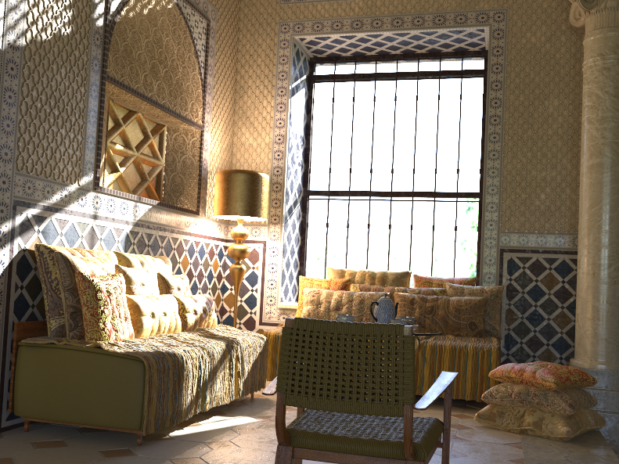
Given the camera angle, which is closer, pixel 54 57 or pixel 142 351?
pixel 142 351

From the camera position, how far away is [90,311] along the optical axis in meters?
5.75

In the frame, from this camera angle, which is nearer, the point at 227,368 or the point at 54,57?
the point at 54,57

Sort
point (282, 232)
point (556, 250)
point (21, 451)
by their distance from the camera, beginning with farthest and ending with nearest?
point (282, 232)
point (556, 250)
point (21, 451)

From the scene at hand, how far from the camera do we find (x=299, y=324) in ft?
10.7

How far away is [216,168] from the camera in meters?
9.86

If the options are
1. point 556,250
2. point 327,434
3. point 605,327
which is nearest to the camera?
point 327,434

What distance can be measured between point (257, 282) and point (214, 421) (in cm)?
371

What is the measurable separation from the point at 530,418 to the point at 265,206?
4368 millimetres

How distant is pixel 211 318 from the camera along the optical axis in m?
7.82

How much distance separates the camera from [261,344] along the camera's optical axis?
788 cm

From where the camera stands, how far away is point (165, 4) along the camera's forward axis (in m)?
8.28

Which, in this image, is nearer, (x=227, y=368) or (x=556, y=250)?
(x=227, y=368)

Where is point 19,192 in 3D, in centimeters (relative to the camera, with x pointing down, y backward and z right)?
(-33, -589, -246)

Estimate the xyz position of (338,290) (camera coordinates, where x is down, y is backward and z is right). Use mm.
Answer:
(783, -9217, 385)

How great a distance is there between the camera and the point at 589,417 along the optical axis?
6.95m

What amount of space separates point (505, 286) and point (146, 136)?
501cm

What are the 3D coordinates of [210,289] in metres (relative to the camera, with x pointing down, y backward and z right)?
(0.81, -9.78, -1.39)

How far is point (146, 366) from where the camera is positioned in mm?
5398

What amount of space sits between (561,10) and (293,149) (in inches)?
163

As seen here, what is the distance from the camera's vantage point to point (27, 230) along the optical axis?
6000mm

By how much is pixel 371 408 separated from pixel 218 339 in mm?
4137

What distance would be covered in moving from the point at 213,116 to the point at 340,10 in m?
2.44
